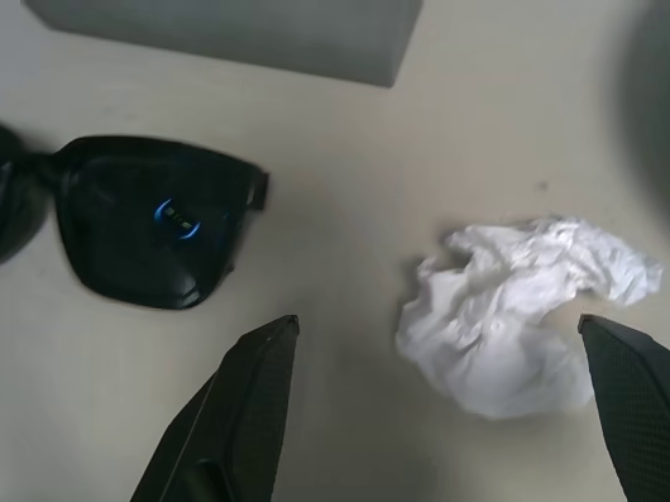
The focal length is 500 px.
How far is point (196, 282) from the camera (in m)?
0.164
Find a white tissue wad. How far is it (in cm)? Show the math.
Position in the image: (512, 323)
Opposite edges: (459, 405), (573, 219)
Apparent size = sqrt((573 - 459)**2 + (405 - 219)**2) = 218 px
Actual size ~ 6.6 cm
Depth = focal length * actual size / apparent size = 500 * 6.6 / 218 = 15.1 cm
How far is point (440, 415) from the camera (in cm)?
15.2
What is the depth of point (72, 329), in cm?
17.1
